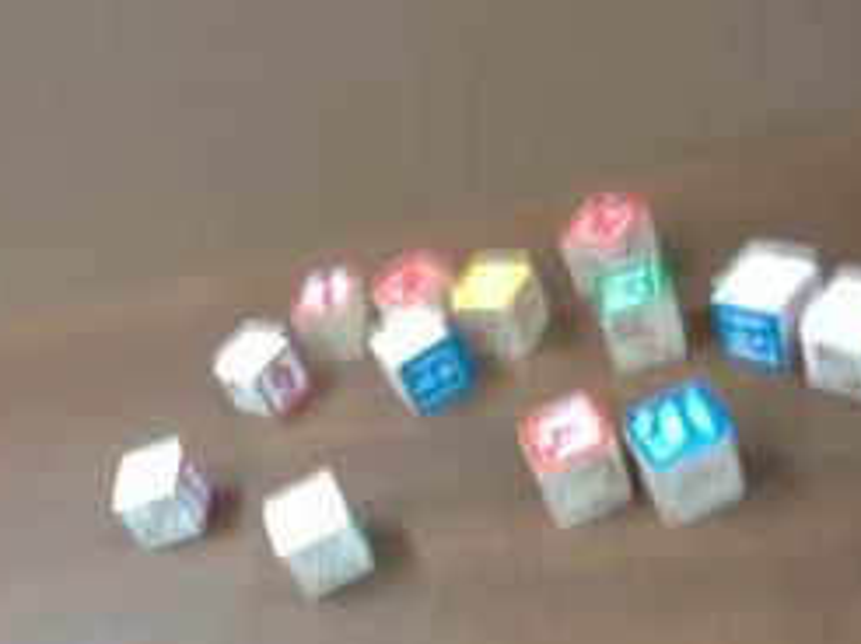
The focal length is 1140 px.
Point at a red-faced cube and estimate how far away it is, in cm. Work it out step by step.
Pixel: (257, 362)
Edges: (232, 339), (296, 403)
Size in pixels = √((296 - 232)² + (403 - 339)²) = 91 px
Actual size ≈ 4.4 cm
Distance = focal length · actual size / size in pixels = 1140 · 4.4 / 91 = 55.1 cm
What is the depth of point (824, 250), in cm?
48.1
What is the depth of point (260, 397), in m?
0.541
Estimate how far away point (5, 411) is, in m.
0.672
